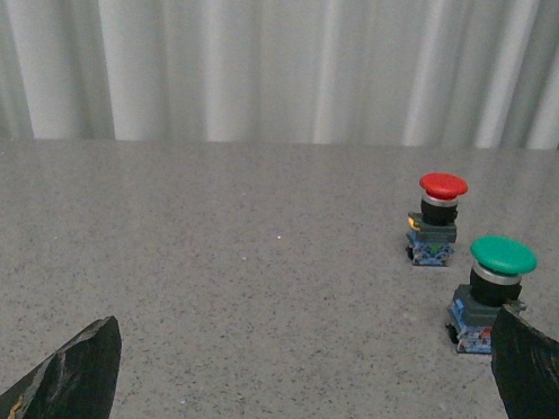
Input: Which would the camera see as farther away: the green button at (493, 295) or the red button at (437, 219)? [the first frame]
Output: red button
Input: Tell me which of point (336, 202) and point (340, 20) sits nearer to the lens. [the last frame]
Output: point (336, 202)
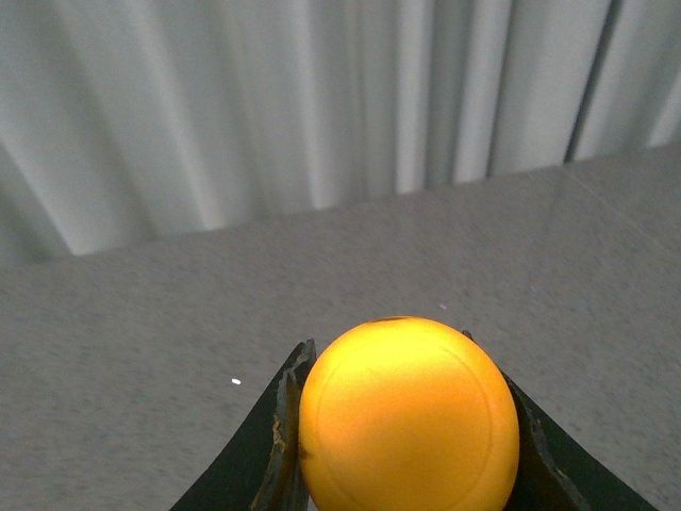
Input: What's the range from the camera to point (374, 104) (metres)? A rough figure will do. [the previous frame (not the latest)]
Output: 0.70
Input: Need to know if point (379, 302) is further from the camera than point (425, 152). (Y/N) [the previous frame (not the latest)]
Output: N
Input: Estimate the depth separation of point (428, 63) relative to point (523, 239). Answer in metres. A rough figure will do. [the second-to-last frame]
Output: 0.20
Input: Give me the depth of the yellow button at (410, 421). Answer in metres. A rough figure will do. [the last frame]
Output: 0.07
